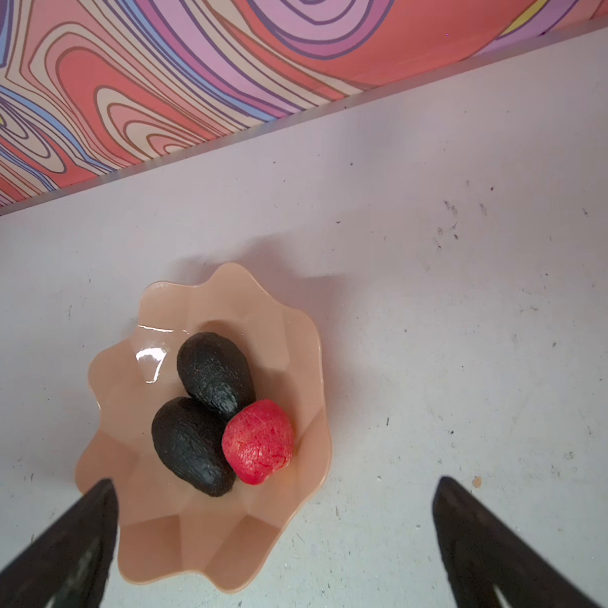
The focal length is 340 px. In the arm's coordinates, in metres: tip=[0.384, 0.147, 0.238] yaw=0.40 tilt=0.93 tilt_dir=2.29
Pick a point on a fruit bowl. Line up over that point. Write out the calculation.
Fruit bowl: at (186, 530)
Spot straight below the gripper: (372, 468)
Offset right in the picture ≈ -0.157 m
Offset up in the picture ≈ -0.046 m
Picture right, in the arm's axes = (cos(yaw), sin(yaw)) = (cos(0.40), sin(0.40)) = (0.921, 0.389)
Picture up, in the arm's axes = (-sin(yaw), cos(yaw)) = (-0.389, 0.921)
Move = offset right · picture right + offset up · picture up = -0.157 · (0.921, 0.389) + (-0.046) · (-0.389, 0.921) = (-0.127, -0.103) m
New position = tip + move = (0.384, 0.147) + (-0.127, -0.103) = (0.257, 0.044) m
Distance to move = √((-0.127)² + (-0.103)²) = 0.164 m
Lined up to begin with (within 0.02 m)? 0.164 ≥ 0.02, so no
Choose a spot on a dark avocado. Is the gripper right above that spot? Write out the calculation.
Dark avocado: at (186, 427)
Spot straight below the gripper: (372, 468)
Offset right in the picture ≈ -0.151 m
Offset up in the picture ≈ 0.031 m
Picture right, in the arm's axes = (cos(yaw), sin(yaw)) = (cos(0.40), sin(0.40)) = (0.921, 0.389)
Picture up, in the arm's axes = (-sin(yaw), cos(yaw)) = (-0.389, 0.921)
Move = offset right · picture right + offset up · picture up = -0.151 · (0.921, 0.389) + 0.031 · (-0.389, 0.921) = (-0.151, -0.030) m
New position = tip + move = (0.384, 0.147) + (-0.151, -0.030) = (0.233, 0.117) m
Distance to move = √((-0.151)² + (-0.030)²) = 0.154 m
Lined up (within 0.02 m)? 0.154 ≥ 0.02, so no
